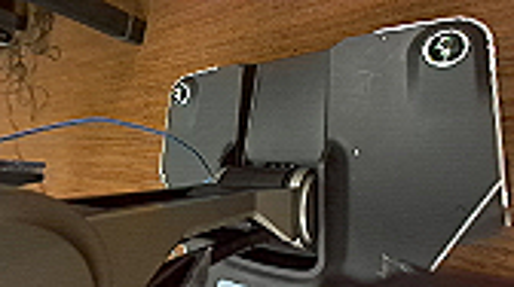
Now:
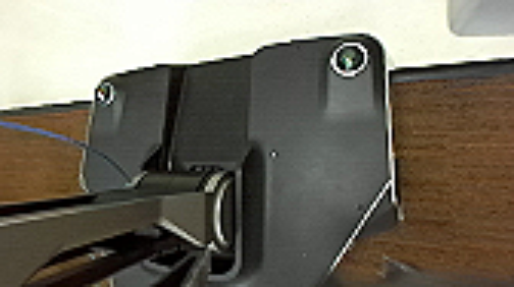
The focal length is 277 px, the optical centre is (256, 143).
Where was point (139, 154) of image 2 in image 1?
[216, 151]
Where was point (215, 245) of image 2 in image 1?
[301, 242]
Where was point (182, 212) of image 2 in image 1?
[273, 208]
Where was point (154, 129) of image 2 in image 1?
[229, 127]
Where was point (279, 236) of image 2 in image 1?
[366, 237]
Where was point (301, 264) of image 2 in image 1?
[392, 267]
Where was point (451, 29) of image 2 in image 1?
out of view
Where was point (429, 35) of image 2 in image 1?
out of view
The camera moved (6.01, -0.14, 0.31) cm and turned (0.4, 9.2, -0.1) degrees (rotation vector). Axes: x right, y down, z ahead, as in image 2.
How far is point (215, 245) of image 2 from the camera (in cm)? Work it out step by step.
In image 1: (301, 242)
Lens distortion: small
Corrected for the turn = (301, 242) rotated by (-0.4, -9.2, 0.1) degrees = (256, 243)
Disparity in x = 256 − 215 = 41 px
Pixels from centre = 256 − 256 = 0 px
Depth = (focal length × move right − pixels from centre × move ahead) ÷ disparity = (277 × 6.01 − 0 × 0.31) ÷ 41 = (1664.77 − 0) ÷ 41 = 1664.77 ÷ 41 = 40.6 cm
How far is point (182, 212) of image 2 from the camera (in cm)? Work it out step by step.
In image 1: (273, 208)
Lens distortion: small
Corrected for the turn = (273, 208) rotated by (-0.4, -9.2, 0.1) degrees = (228, 210)
Disparity in x = 228 − 182 = 46 px
Pixels from centre = 228 − 256 = -28 px
Depth = (focal length × move right − pixels from centre × move ahead) ÷ disparity = (277 × 6.01 − (-28) × 0.31) ÷ 46 = (1664.77 − (-8.68)) ÷ 46 = 1673.45 ÷ 46 = 36.4 cm
